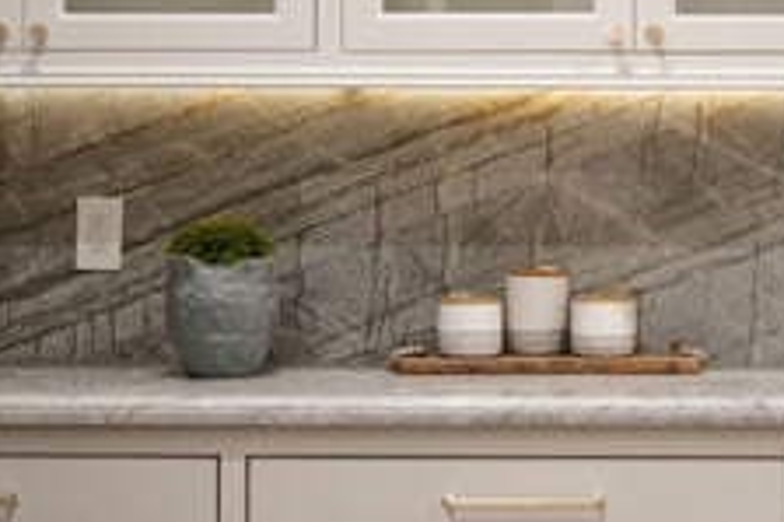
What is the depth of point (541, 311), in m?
3.309
